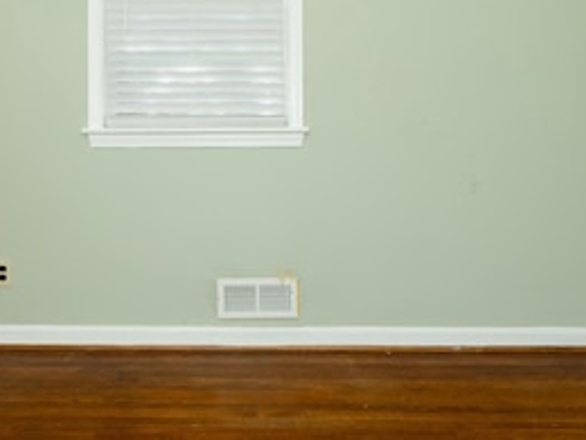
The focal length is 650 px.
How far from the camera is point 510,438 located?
2278 mm

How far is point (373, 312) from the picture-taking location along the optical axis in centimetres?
312

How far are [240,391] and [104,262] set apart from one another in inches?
35.5

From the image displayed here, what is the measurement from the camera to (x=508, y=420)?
2423mm

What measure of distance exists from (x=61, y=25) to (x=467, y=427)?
91.3 inches

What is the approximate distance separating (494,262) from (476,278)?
0.36 feet

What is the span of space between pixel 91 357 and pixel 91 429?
759mm

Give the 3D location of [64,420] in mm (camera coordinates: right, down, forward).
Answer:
(-798, 683, 2254)

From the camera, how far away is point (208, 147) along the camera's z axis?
2.96m

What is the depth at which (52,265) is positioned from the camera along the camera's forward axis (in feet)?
9.70

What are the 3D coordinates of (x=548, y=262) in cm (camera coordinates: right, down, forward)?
(115, 18, 317)

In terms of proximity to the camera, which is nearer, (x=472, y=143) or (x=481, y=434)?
(x=481, y=434)

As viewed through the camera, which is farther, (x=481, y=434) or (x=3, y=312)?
(x=3, y=312)

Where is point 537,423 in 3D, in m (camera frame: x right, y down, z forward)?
(0.82, 0.67, 2.42)

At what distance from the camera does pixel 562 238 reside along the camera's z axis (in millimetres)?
3160

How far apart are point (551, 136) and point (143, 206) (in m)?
1.90

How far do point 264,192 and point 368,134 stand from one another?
0.55 m

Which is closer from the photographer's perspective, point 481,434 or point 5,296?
point 481,434

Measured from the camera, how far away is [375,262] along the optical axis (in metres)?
3.10

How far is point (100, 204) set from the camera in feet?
9.69

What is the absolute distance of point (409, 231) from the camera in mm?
3093
